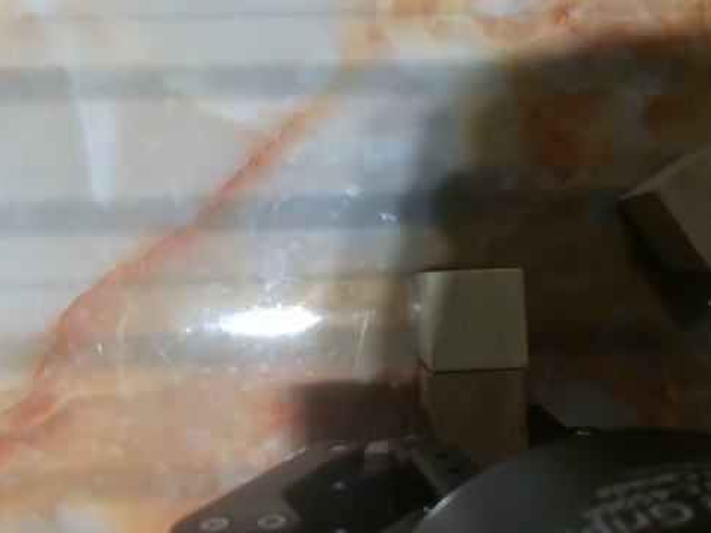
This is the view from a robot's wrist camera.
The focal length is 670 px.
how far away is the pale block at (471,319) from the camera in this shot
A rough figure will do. Approximately 20 cm.
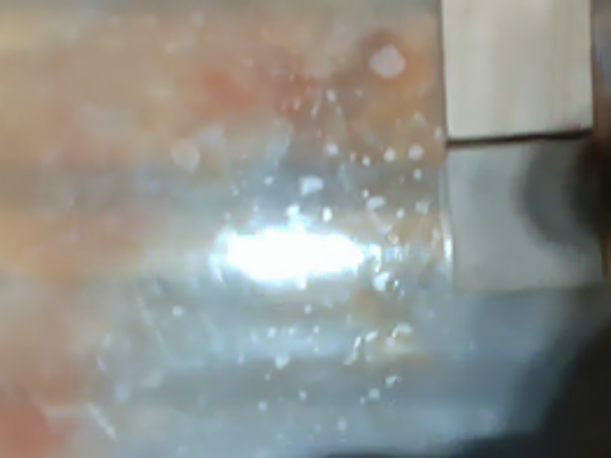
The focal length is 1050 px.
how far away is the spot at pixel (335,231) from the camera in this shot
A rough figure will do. Approximately 24 cm.
